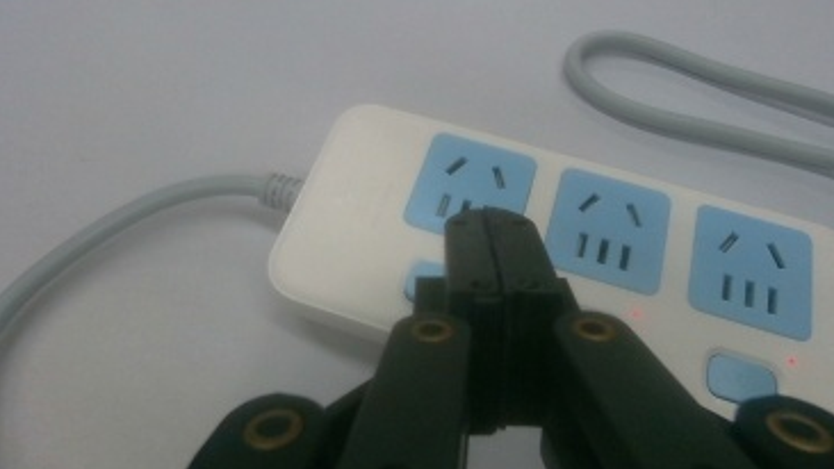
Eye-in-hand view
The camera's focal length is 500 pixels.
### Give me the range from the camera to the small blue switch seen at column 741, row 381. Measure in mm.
approximately 129mm

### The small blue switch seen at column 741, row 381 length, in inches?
approximately 0.7in

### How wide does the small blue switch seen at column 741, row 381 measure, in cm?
approximately 1.1cm

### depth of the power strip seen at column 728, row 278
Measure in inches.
approximately 5.5in

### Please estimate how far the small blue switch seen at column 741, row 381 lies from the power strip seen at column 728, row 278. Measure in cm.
approximately 2.8cm

